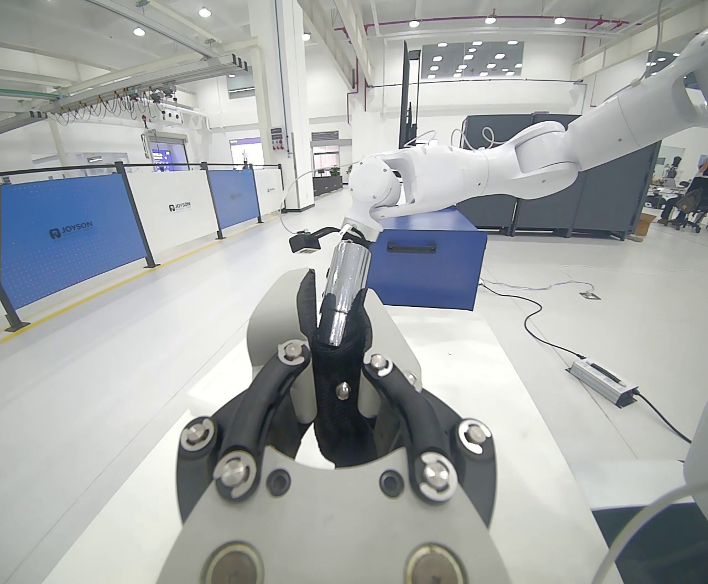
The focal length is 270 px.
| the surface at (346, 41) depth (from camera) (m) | 6.51 |
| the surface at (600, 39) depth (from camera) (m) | 5.11 |
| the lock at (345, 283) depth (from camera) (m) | 0.13 |
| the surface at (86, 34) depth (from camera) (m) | 3.84 |
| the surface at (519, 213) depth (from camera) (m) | 3.74 |
